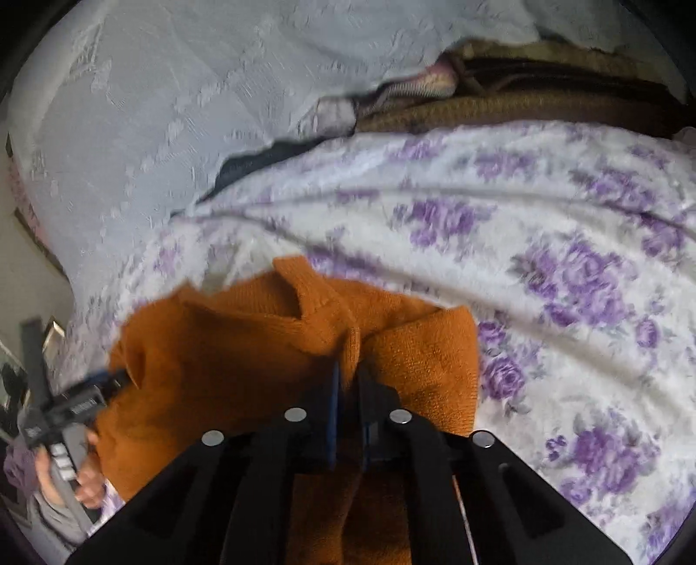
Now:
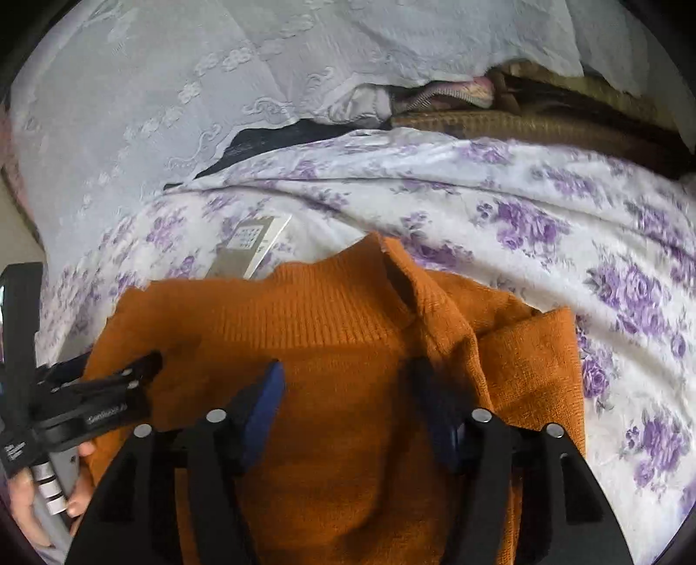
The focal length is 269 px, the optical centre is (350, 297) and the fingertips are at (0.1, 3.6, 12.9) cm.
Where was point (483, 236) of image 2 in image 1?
[397, 238]
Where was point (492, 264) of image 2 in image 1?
[397, 267]
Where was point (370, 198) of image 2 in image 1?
[305, 217]
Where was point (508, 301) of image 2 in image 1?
[401, 302]
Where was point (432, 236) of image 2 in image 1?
[348, 245]
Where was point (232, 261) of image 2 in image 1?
[214, 283]
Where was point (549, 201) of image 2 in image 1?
[471, 189]
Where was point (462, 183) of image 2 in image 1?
[382, 188]
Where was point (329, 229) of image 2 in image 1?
[277, 248]
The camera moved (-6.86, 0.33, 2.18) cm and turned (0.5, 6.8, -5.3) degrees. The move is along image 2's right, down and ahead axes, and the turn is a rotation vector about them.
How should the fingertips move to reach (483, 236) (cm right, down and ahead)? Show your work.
Match in image 1: (397, 238)
Lens distortion: too large to triangulate
Depth by eye ≈ 14.5 cm
Right of the camera ≈ 8.0 cm
Down from the camera ≈ -3.7 cm
From the fingertips = (right, down, depth) - fingertips = (8.0, -3.7, 14.5) - (0.1, 3.6, 12.9) = (7.9, -7.3, 1.6) cm
Would the fingertips close on that exact spot? no
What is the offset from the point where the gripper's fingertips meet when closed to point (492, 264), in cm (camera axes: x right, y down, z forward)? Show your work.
Match in image 1: (397, 267)
Lens distortion: too large to triangulate
Depth by eye ≈ 13.5 cm
Right of the camera ≈ 8.0 cm
Down from the camera ≈ -1.8 cm
From the fingertips = (right, down, depth) - fingertips = (8.0, -1.8, 13.5) - (0.1, 3.6, 12.9) = (7.9, -5.4, 0.6) cm
Would the fingertips close on that exact spot? no
